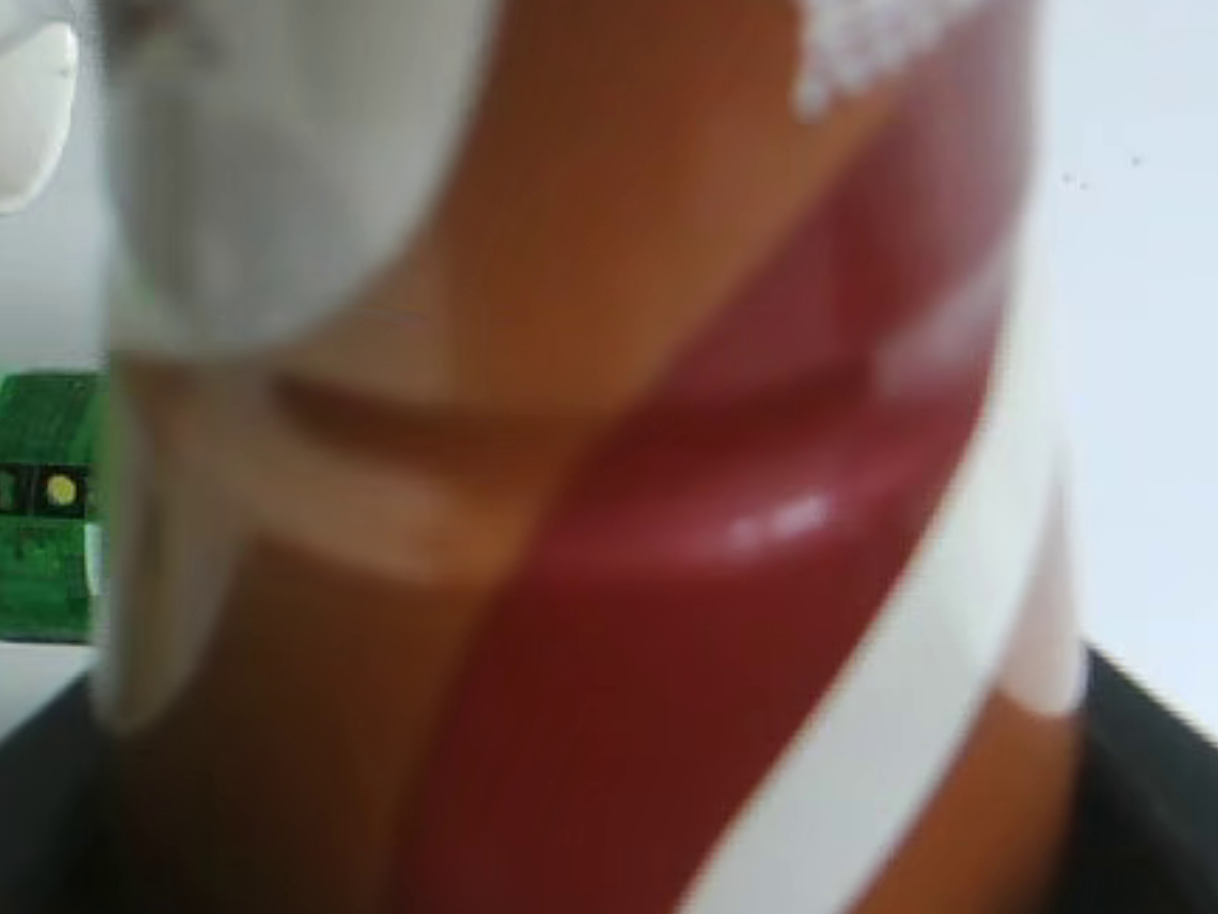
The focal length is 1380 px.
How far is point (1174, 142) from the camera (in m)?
0.450
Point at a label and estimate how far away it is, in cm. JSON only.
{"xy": [32, 489], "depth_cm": 27.8}
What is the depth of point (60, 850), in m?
0.077
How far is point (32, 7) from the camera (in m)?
0.185
